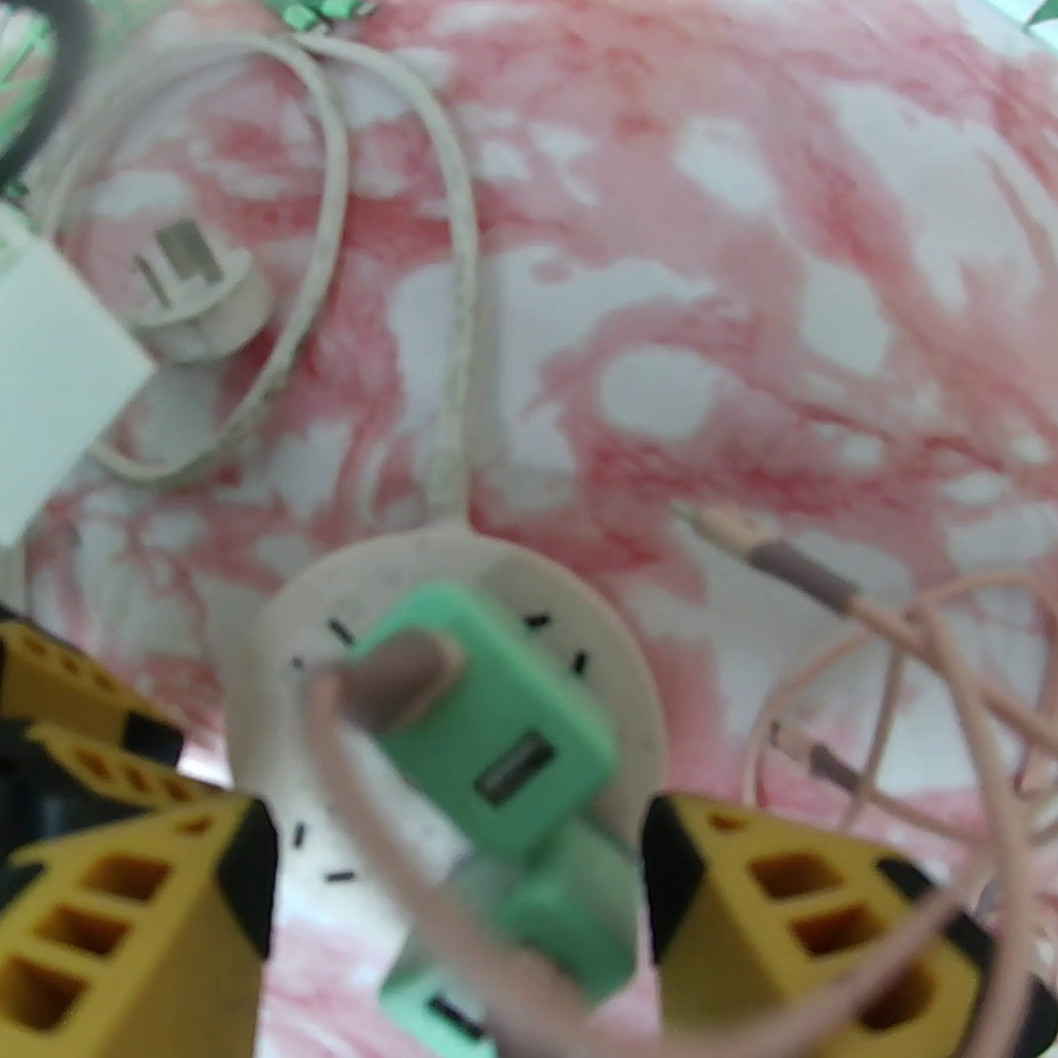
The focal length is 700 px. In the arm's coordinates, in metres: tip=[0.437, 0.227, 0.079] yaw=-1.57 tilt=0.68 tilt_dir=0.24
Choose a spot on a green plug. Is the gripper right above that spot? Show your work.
Green plug: at (503, 742)
Spot straight below the gripper: (499, 804)
Error right in the picture ≈ 0.001 m
Error up in the picture ≈ 0.011 m
Picture right, in the arm's axes = (cos(yaw), sin(yaw)) = (cos(-1.57), sin(-1.57)) = (0.001, -1.000)
Picture up, in the arm's axes = (-sin(yaw), cos(yaw)) = (1.000, 0.001)
Move = error right × picture right + error up × picture up = 0.001 × (0.001, -1.000) + 0.011 × (1.000, 0.001) = (0.011, -0.001) m
Target = tip + move = (0.437, 0.227) + (0.011, -0.001) = (0.448, 0.226) m
Length of the move = √(0.011² + (-0.001)²) = 0.011 m
Lined up (within 0.02 m)? 0.011 < 0.02, so yes
